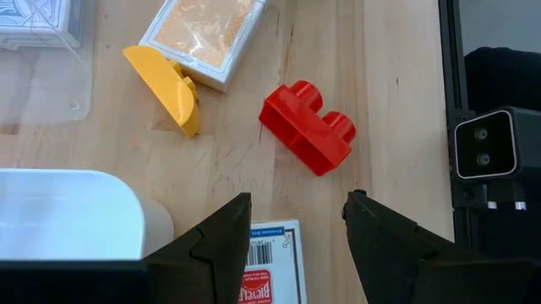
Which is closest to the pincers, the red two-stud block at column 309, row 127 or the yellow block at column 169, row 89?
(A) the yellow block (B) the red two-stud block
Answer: B
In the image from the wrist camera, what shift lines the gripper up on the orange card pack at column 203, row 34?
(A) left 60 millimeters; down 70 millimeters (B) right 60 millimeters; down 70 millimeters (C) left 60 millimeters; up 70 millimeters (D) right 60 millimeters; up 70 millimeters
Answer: C
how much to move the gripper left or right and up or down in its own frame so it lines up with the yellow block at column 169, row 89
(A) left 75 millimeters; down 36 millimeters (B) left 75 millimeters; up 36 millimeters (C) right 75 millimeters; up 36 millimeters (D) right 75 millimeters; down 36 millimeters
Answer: B
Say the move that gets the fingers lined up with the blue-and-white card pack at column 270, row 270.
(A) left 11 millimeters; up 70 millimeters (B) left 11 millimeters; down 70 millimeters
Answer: B
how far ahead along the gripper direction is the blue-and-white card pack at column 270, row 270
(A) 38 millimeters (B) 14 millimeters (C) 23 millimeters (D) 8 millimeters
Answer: A
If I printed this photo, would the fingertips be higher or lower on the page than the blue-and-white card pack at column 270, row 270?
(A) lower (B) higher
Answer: B
